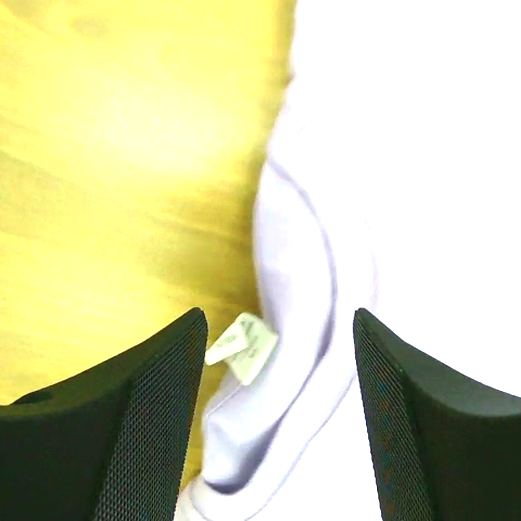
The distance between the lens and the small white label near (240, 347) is 19.0 centimetres.
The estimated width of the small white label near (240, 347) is 2.4 centimetres.
